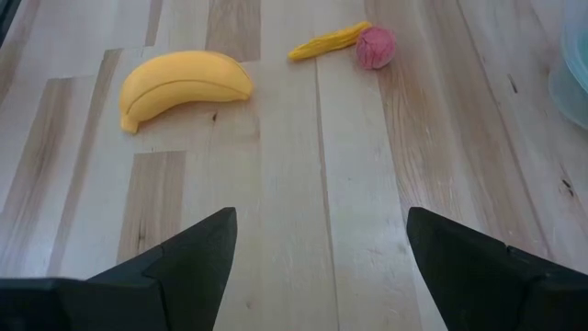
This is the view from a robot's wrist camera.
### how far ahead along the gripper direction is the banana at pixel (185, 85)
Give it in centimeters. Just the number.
10.9

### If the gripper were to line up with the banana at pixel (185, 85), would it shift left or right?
left

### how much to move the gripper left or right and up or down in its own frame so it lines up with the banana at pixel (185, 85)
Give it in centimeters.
8.4 left, 3.7 up

